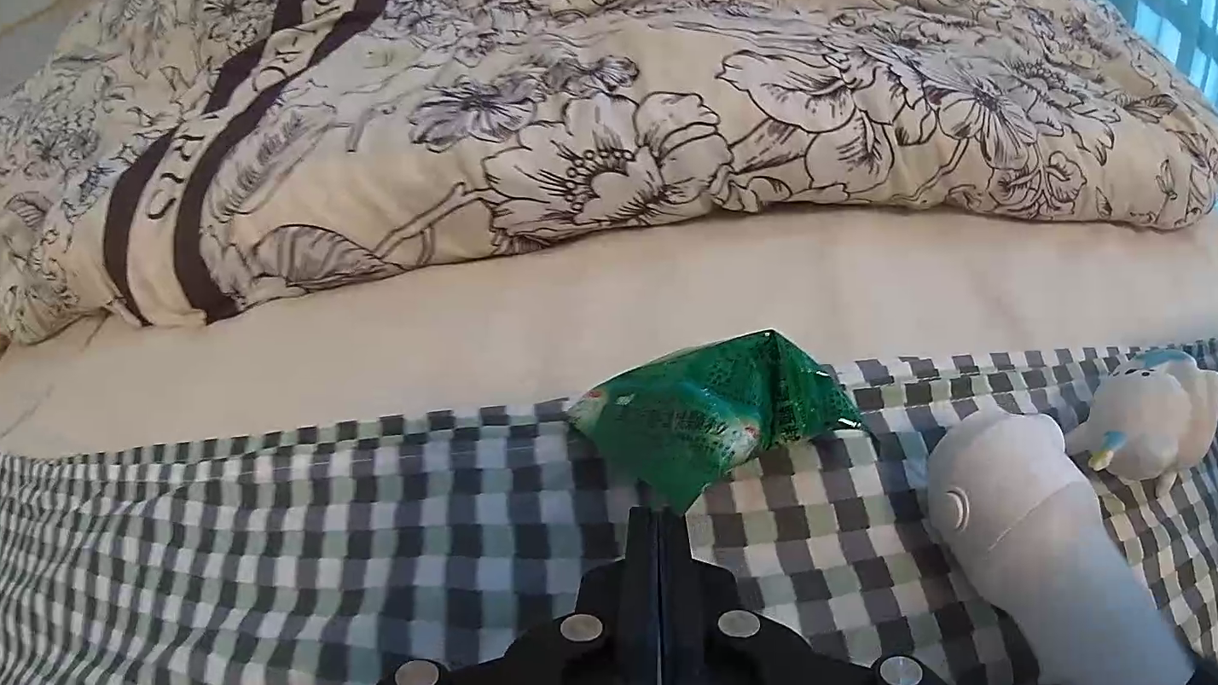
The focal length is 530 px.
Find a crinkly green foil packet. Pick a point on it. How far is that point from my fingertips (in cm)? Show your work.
Where the fingertips would meet: pixel (648, 527), depth ~ 13.1 cm
Crinkly green foil packet: pixel (722, 415), depth ~ 12.6 cm
Forward = object depth - fingertip depth = 12.6 - 13.1 = -0.5 cm
Right of the fingertips ~ 1.8 cm
Down from the fingertips ~ -2.9 cm
Distance = sqrt(forward**2 + right**2 + down**2) = sqrt((-0.5)**2 + 1.8**2 + (-2.9)**2) = 3.4 cm
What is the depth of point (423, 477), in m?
0.153
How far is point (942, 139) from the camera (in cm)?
21.7
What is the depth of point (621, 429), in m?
0.140
